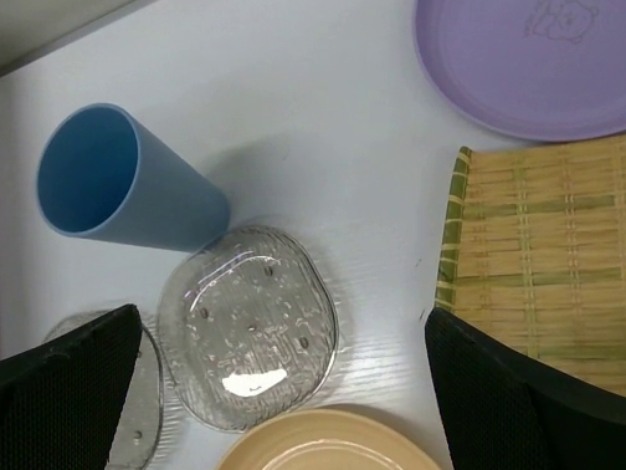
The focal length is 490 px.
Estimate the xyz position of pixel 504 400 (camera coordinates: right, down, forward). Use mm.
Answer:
(36, 31, 91)

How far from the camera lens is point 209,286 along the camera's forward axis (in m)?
0.40

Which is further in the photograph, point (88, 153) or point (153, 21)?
point (153, 21)

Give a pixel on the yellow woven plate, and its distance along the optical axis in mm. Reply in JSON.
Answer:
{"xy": [575, 259], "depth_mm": 295}

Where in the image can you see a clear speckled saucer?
(250,328)

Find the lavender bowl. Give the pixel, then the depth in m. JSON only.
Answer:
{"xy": [550, 41], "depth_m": 0.339}

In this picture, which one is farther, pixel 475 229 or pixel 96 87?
pixel 96 87

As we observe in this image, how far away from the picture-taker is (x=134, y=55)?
486 mm

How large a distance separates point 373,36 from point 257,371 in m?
0.28

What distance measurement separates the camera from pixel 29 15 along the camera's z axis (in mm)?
520

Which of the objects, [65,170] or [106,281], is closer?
[65,170]

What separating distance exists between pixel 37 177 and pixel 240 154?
15.8cm

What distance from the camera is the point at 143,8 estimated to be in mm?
495

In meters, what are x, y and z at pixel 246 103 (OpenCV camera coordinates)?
(-0.058, -0.112, 0.423)

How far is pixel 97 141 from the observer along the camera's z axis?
1.094 ft

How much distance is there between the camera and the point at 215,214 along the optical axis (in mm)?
382

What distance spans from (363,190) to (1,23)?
0.45 metres

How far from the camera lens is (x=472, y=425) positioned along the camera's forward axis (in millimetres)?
107

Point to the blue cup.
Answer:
(122, 193)

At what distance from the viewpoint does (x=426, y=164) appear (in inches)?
13.96

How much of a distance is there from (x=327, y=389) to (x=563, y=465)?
0.934ft
